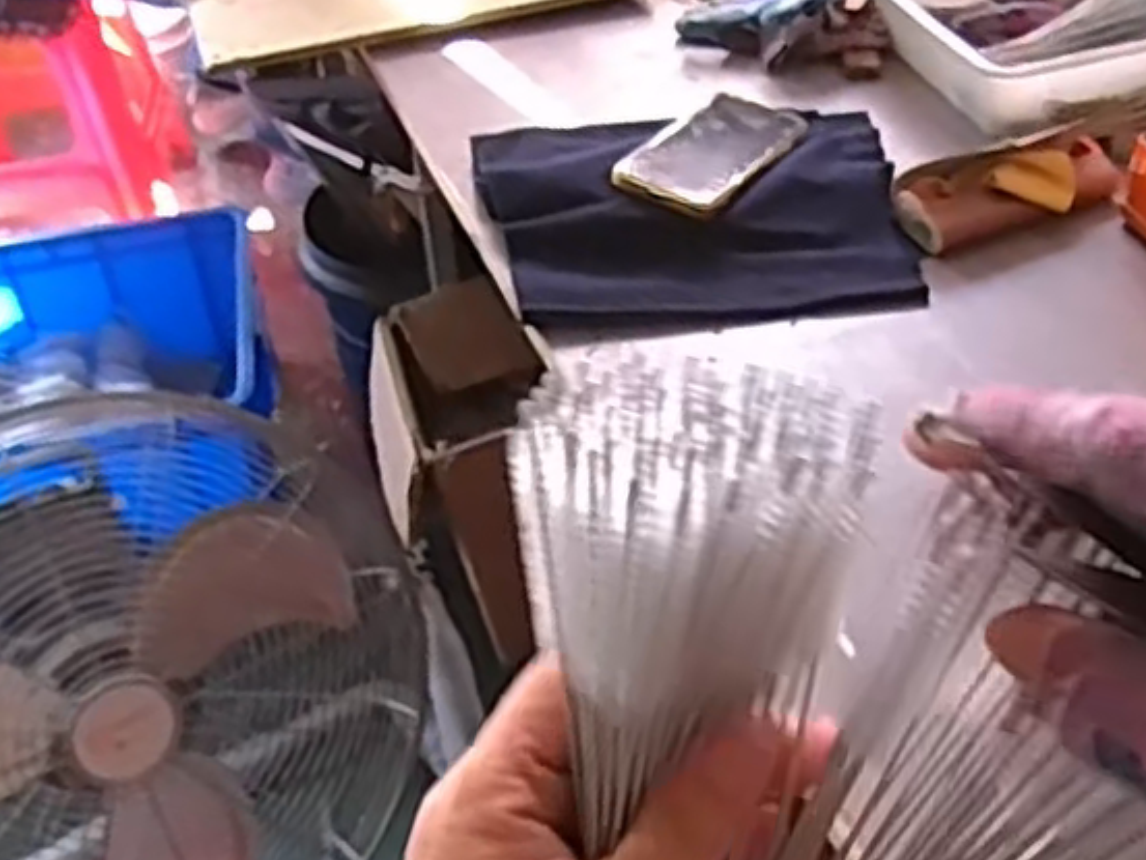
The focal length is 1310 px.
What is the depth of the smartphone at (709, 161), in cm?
93.4
